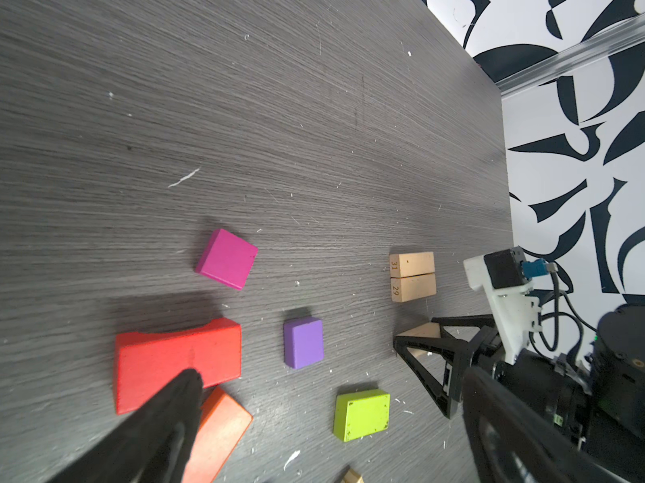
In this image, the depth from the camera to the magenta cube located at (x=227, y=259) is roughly 181 millimetres.
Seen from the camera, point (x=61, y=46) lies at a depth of 146 millimetres.
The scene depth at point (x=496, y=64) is 602 millimetres.
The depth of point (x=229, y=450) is 175 millimetres.
